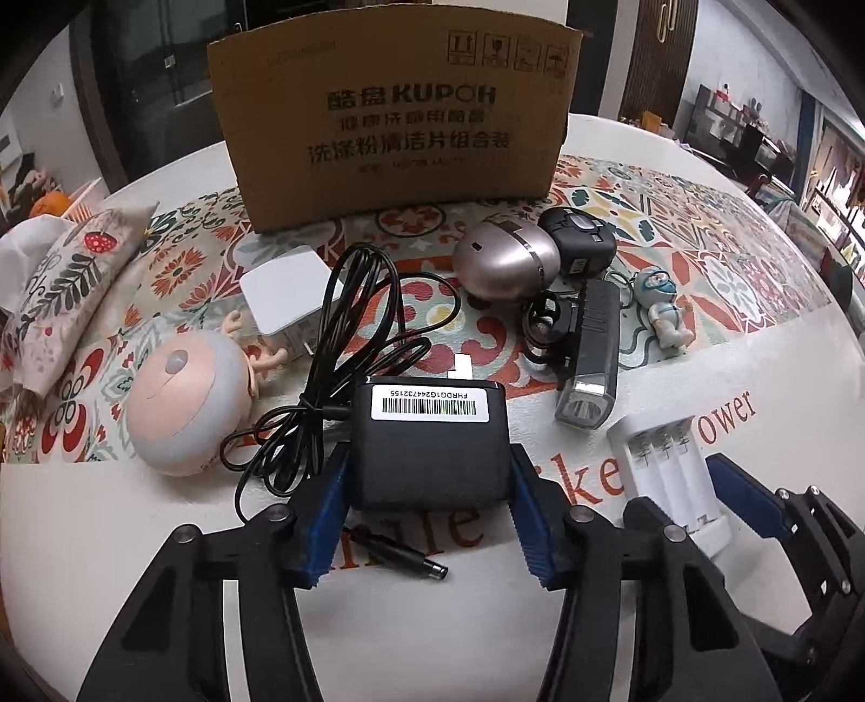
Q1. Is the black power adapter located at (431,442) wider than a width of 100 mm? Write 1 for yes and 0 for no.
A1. 0

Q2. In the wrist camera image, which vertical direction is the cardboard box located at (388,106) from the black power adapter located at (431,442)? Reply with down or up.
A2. up

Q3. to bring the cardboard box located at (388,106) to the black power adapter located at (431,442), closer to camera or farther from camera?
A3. closer

